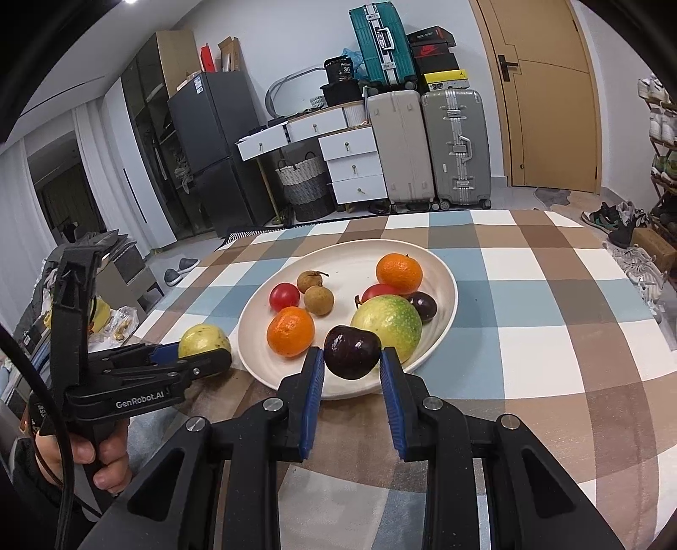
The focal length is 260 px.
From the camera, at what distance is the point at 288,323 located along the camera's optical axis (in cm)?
19.4

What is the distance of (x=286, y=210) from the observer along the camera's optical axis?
196.9cm

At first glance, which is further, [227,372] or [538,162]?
[538,162]

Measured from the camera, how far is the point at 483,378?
0.156 metres

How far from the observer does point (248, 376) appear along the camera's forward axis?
0.690 ft

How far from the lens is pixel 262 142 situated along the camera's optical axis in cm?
145.7

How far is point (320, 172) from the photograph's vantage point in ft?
5.444

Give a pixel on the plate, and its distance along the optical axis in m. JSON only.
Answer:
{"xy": [339, 258], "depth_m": 0.303}

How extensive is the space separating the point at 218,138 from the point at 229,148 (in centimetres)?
13.0

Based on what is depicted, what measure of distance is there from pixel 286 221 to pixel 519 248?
1832mm

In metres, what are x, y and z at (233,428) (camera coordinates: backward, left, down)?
(-0.069, 0.037, 0.043)

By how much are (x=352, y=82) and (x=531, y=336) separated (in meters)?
1.660

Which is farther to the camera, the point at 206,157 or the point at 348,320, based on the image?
the point at 206,157

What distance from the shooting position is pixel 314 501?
0.381 ft

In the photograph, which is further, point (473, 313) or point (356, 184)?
point (356, 184)

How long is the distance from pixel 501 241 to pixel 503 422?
277 mm

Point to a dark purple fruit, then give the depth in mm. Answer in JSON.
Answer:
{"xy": [351, 351], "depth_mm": 118}

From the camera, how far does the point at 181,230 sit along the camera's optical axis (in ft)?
7.866

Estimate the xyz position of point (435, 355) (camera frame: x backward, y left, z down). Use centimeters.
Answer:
(-18.4, -6.3, 4.7)
